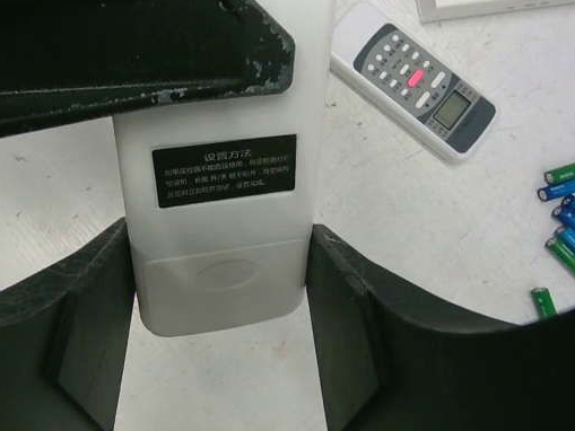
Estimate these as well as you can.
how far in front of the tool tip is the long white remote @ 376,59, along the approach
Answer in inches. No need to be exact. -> 7 in
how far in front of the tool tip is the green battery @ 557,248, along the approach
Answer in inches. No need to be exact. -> 3 in
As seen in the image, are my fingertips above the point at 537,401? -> yes
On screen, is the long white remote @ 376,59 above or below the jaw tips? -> above
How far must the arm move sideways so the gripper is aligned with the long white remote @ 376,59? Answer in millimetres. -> right 106 mm
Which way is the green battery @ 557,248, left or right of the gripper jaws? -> right
